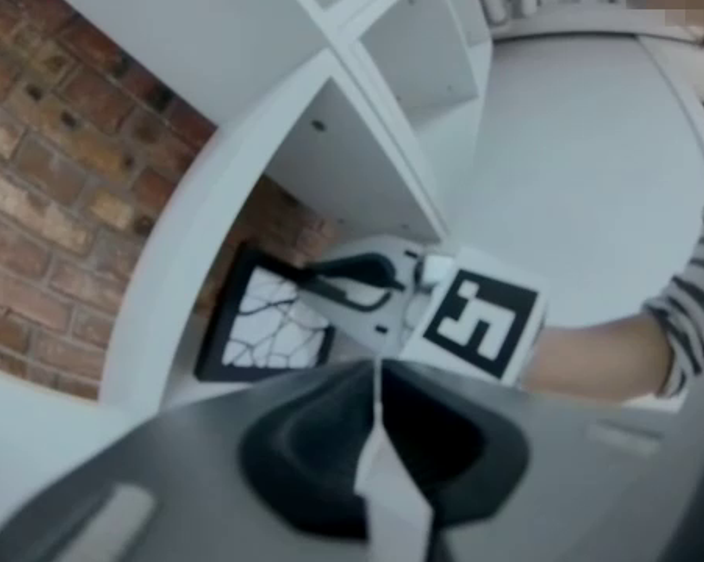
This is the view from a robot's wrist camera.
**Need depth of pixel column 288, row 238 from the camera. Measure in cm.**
47.9 cm.

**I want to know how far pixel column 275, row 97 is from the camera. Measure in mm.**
113 mm.

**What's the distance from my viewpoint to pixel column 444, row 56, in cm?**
29.4 cm.

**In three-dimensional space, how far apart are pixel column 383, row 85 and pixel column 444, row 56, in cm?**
31.7 cm.

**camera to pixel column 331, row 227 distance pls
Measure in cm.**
55.8 cm.

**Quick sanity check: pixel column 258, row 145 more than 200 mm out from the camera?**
Nope.

